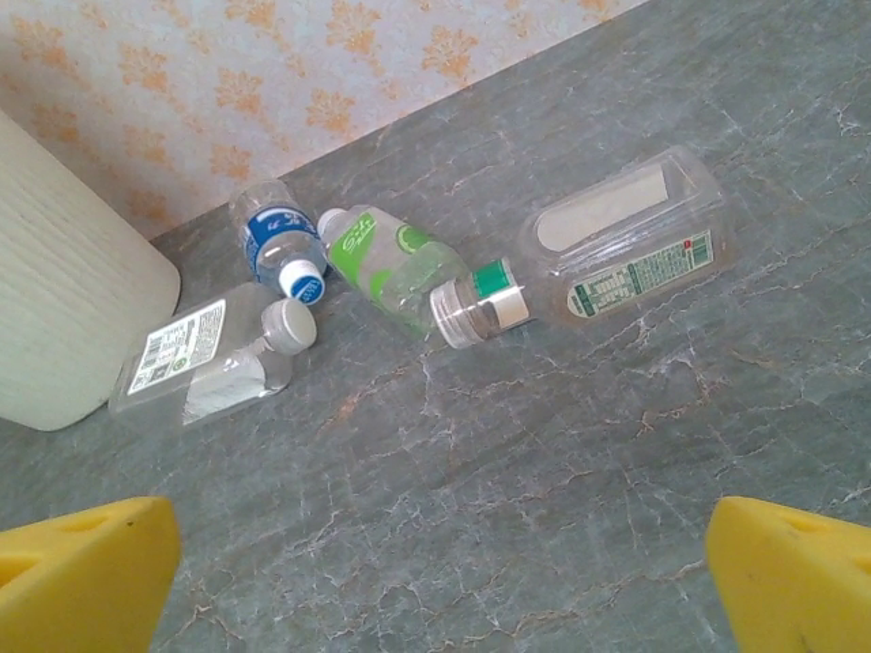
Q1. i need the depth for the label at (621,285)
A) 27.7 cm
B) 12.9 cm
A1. A

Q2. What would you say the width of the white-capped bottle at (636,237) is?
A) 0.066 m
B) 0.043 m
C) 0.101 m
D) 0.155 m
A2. A

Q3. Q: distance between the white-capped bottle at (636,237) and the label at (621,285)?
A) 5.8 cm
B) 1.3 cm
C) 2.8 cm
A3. C

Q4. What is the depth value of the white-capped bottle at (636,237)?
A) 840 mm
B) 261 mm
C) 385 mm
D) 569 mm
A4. B

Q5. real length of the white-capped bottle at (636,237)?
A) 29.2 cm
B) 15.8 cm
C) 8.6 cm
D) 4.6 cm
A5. B

